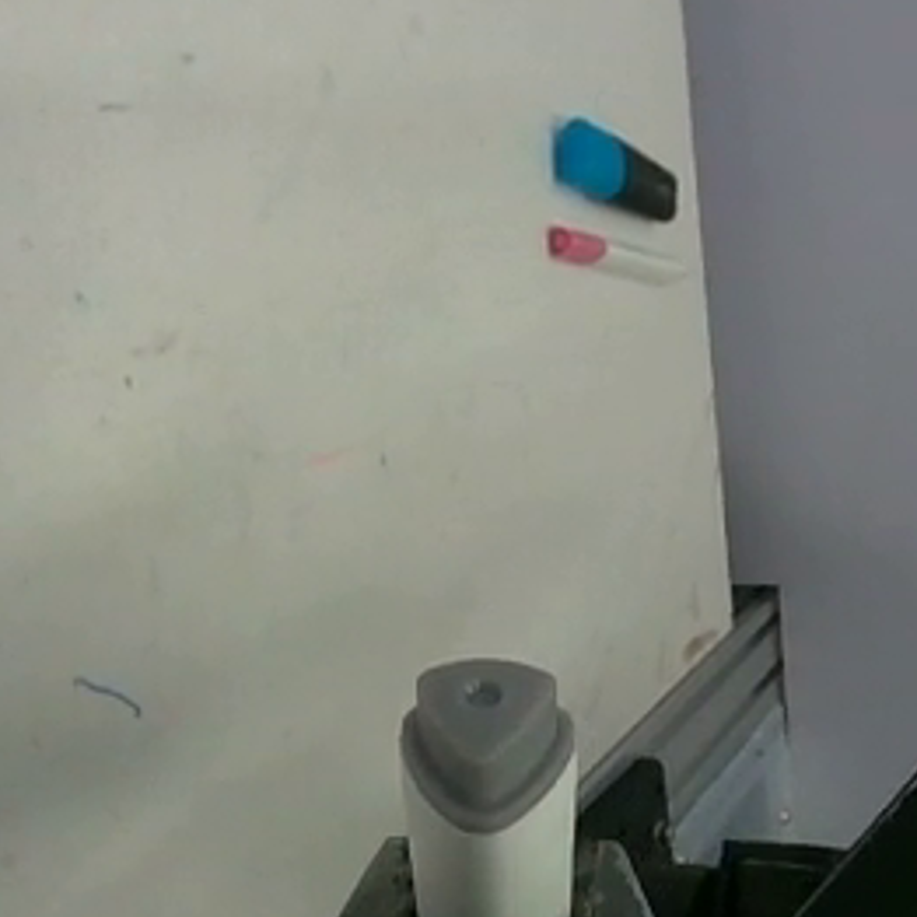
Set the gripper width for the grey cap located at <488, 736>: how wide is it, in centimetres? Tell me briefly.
The physical width of the grey cap located at <488, 736> comes out to 1.3 centimetres.
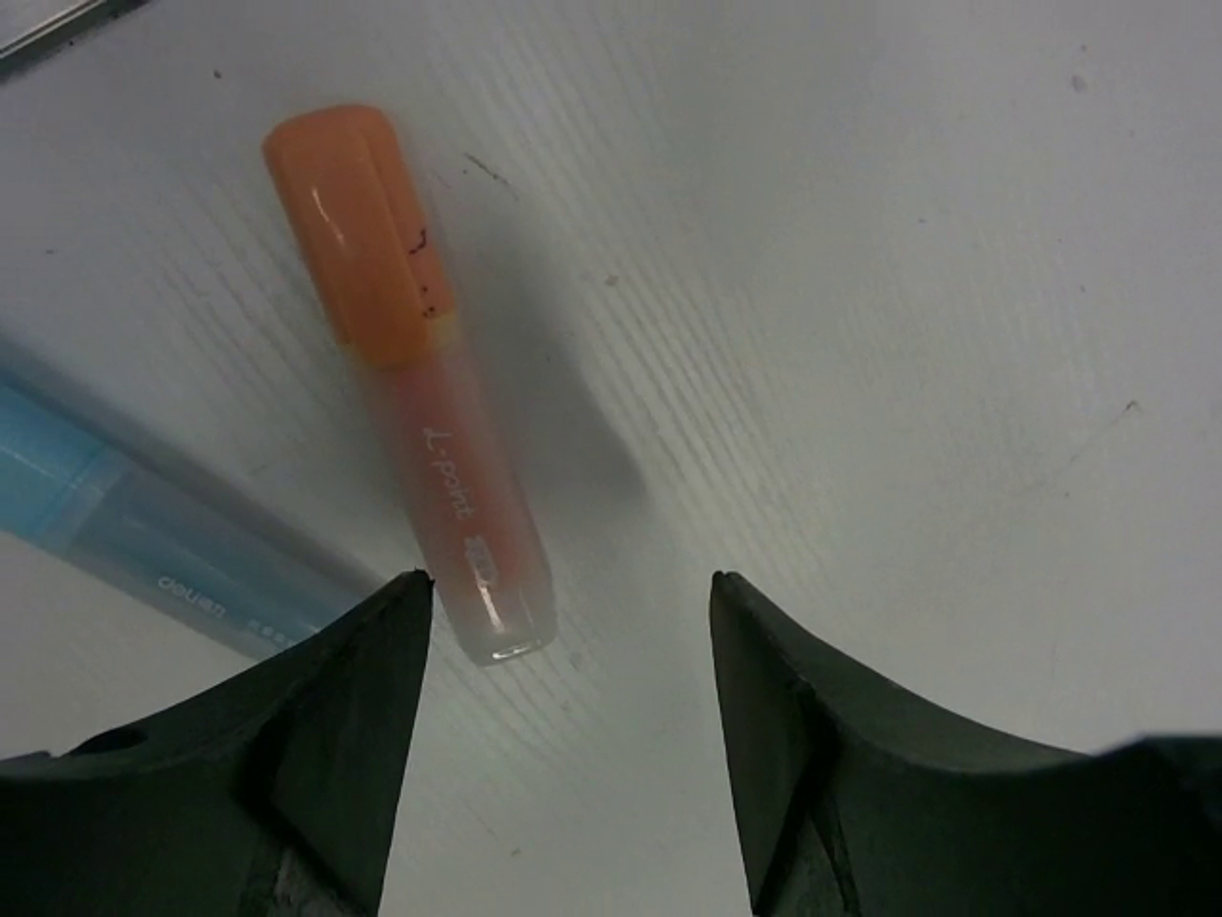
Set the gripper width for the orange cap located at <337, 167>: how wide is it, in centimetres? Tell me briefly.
The physical width of the orange cap located at <337, 167> comes out to 2.3 centimetres.
